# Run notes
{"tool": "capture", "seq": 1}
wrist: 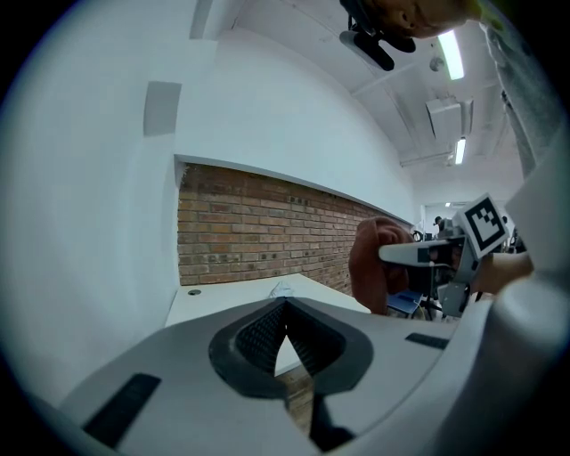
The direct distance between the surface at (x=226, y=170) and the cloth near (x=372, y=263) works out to eighty-eight centimetres.
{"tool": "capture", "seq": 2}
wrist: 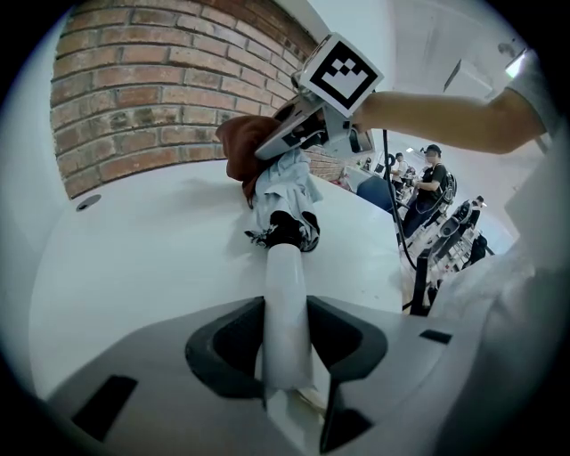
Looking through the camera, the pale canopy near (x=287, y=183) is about sixteen centimetres away.
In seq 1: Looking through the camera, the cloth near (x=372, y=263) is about nineteen centimetres away.
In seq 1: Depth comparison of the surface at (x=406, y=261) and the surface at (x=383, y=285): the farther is the surface at (x=383, y=285).
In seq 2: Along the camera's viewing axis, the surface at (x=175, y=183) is twenty-five centimetres out.
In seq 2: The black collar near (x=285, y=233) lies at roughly thirteen centimetres from the camera.
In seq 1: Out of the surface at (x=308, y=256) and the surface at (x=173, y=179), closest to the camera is the surface at (x=173, y=179).
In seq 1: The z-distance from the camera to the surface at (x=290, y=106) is eighty-four centimetres.
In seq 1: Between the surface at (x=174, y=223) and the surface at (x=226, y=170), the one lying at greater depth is the surface at (x=226, y=170).
